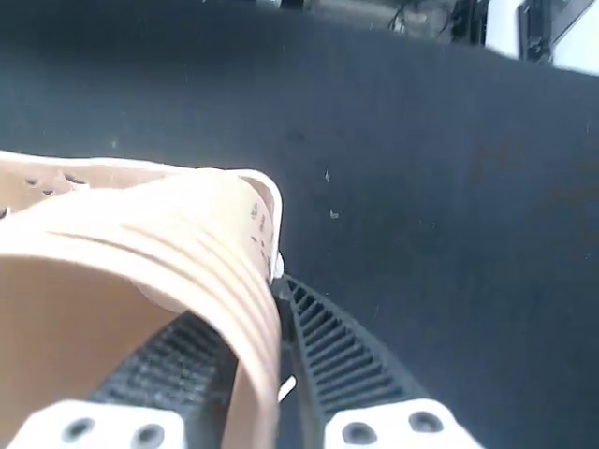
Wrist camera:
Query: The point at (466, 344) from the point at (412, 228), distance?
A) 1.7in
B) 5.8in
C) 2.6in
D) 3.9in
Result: D
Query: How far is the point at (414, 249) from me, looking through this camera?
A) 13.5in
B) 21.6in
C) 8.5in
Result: A
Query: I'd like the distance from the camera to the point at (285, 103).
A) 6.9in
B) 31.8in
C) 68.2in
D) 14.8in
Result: D
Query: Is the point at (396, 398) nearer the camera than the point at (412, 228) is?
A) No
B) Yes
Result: B
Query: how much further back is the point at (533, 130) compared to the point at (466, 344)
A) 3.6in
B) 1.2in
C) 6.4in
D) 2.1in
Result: D
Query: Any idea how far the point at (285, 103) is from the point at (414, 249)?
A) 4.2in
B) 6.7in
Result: B
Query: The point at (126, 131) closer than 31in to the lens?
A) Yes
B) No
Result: A
